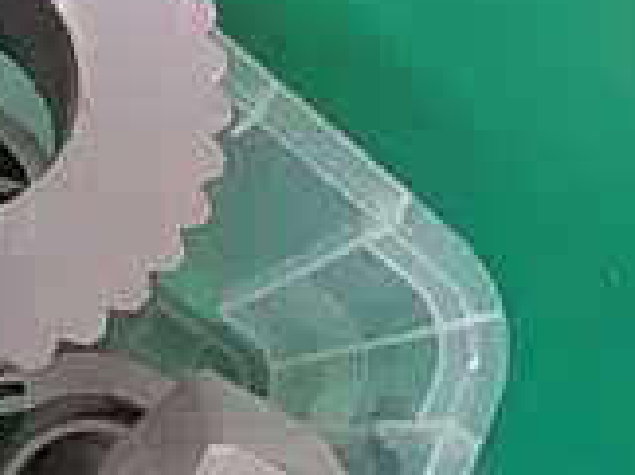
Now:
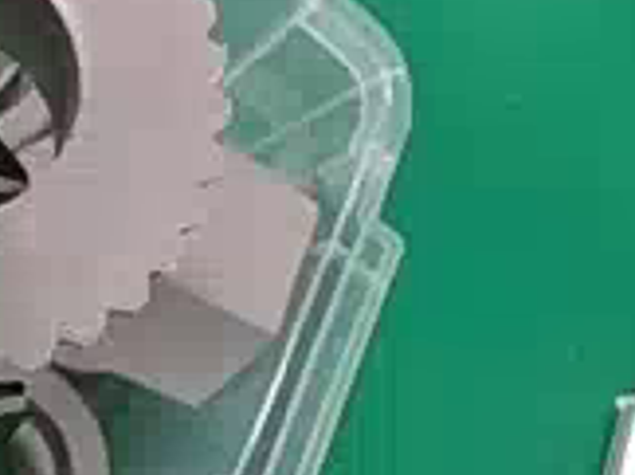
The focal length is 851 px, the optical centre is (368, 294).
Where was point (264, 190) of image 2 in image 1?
out of view
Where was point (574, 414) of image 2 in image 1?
out of view
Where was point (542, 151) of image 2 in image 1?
out of view
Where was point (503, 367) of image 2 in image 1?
out of view
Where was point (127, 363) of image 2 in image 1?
out of view
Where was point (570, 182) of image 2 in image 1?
out of view
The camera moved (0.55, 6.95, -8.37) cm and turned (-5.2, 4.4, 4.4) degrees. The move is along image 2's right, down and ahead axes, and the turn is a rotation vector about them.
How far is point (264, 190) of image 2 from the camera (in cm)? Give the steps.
Match in image 1: out of view, so can't triangulate
Depth ≈ 29.2 cm
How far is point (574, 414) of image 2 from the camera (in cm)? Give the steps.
Match in image 1: out of view, so can't triangulate
Depth ≈ 56.8 cm
